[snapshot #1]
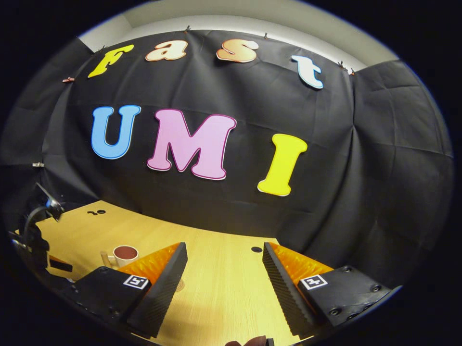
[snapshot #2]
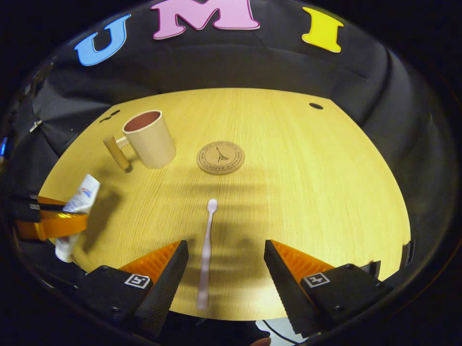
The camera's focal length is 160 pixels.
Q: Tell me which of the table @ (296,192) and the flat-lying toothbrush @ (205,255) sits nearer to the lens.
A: the flat-lying toothbrush
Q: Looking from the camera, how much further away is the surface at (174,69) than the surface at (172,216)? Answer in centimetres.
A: 24.4 centimeters
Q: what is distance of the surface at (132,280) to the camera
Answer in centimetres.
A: 5.3 centimeters
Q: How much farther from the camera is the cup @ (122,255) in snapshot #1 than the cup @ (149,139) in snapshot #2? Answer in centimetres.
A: 6.0 centimeters
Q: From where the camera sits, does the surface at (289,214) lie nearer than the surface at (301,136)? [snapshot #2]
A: yes
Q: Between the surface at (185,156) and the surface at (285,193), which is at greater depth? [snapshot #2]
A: the surface at (185,156)
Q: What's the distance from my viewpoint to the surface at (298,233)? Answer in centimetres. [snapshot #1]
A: 74.5 centimeters
